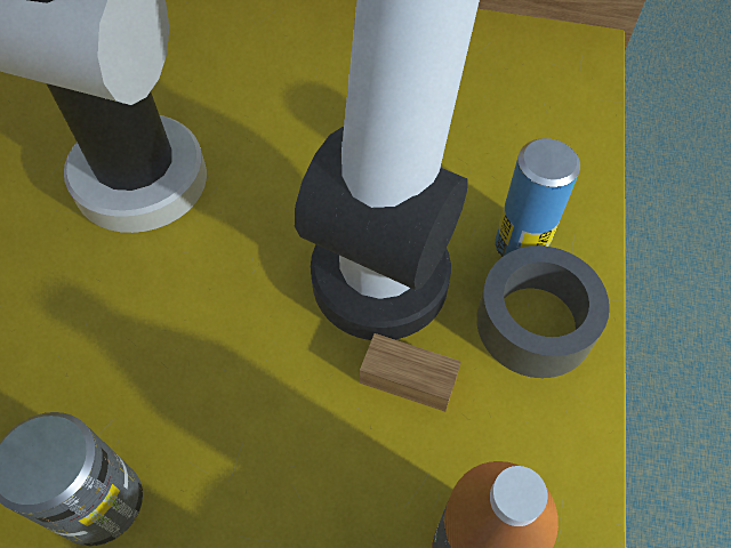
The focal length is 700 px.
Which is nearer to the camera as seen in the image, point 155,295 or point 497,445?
point 497,445

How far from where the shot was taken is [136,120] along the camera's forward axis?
62.5cm

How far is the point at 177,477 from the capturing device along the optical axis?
1.894 feet

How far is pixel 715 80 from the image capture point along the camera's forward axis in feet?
5.744

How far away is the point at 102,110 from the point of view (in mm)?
596

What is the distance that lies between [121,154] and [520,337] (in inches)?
15.42

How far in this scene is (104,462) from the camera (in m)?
0.485

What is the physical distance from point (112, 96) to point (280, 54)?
12.87 inches

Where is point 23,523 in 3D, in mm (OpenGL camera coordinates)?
(-266, -195, -560)

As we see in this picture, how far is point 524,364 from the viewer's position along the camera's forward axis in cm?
60.3

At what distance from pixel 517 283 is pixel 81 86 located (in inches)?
16.03

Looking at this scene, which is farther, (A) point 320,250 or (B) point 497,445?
(A) point 320,250

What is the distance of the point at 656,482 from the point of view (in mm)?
1223

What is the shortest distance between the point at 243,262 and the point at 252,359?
0.104 meters

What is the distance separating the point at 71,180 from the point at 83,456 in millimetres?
325

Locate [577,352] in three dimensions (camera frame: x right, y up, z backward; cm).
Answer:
(18.0, -6.6, -58.0)

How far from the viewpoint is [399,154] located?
484mm

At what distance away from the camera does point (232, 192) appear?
28.68 inches

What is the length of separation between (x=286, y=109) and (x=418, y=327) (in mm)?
314

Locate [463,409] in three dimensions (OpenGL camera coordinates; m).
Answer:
(0.086, -0.118, -0.605)
